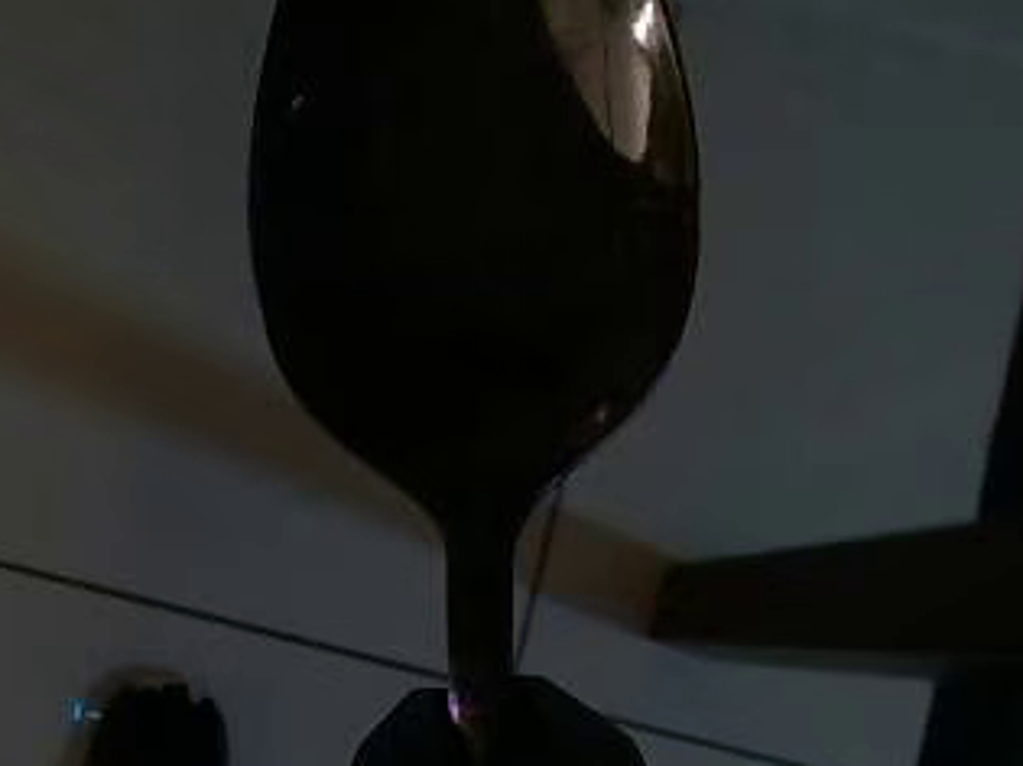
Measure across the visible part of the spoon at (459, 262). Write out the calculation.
Physical span ≈ 3.8 cm
Opposite edges: (254, 262), (696, 262)
Span in pixels = 696 - 254 = 442 px
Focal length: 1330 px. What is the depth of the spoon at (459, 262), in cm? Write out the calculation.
Depth = focal length * physical span / span in pixels = 1330 * 3.8 / 442 = 11.4 cm
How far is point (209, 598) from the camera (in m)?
0.657
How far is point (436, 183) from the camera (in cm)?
10.9
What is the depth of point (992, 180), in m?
0.683
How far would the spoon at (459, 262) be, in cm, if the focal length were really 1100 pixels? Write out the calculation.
Depth = focal length * physical span / span in pixels = 1100 * 3.8 / 442 = 9.5 cm
